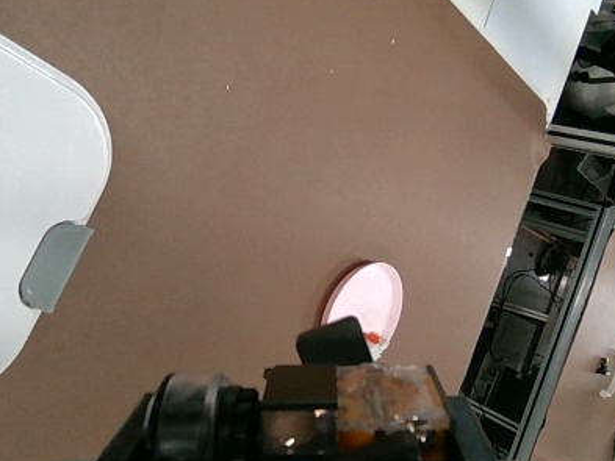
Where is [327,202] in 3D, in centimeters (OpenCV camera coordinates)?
(2.9, -3.9, 83.4)

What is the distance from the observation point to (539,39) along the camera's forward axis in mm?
1131

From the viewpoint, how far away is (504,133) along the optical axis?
3.699ft

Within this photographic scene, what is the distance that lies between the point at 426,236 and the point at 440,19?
14.03 inches

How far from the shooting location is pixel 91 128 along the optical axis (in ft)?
1.381

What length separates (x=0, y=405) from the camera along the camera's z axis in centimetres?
58.7

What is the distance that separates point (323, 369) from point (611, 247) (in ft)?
5.945

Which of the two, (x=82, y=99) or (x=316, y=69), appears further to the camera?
(x=316, y=69)

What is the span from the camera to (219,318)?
752 mm

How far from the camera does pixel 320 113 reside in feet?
2.552

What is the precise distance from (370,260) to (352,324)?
67.8 cm

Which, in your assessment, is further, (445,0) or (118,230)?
(445,0)

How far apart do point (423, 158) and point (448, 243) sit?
0.197 meters

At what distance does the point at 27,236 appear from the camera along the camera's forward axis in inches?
16.14

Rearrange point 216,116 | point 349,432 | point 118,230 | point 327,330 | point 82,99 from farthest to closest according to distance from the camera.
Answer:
point 216,116, point 118,230, point 82,99, point 327,330, point 349,432

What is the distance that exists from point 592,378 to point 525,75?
1.243 metres

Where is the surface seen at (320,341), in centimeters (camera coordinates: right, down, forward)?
(0.5, 4.6, 25.6)

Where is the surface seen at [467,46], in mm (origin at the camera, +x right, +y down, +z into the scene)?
(261, -302, 967)

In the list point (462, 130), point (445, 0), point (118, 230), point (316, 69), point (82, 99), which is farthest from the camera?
point (462, 130)

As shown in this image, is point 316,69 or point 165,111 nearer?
point 165,111

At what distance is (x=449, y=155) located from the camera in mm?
1016

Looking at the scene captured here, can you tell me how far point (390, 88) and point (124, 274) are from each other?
455 millimetres

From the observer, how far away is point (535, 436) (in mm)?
1732
